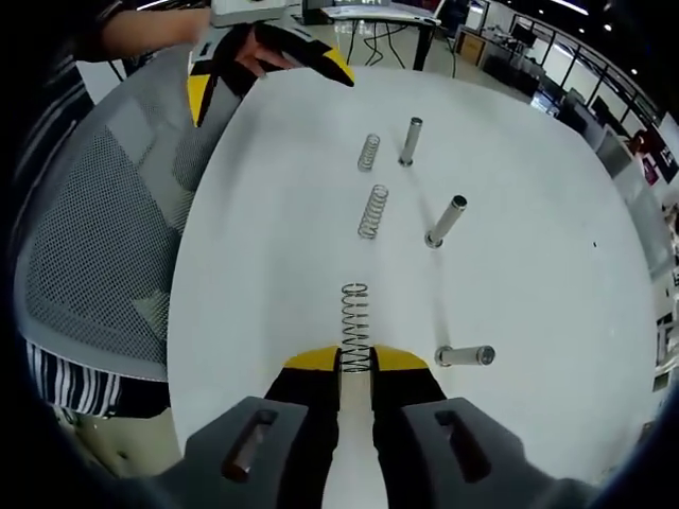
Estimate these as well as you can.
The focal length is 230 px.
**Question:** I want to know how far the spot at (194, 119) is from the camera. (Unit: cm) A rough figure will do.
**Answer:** 12cm

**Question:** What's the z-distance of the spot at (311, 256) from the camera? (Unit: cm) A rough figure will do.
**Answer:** 18cm

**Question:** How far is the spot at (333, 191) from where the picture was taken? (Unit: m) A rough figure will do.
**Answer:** 0.21m

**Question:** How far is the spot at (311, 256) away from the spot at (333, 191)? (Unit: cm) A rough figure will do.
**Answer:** 7cm

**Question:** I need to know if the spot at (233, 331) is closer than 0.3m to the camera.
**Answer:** Yes

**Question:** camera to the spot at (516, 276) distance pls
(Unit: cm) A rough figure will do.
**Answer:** 18cm

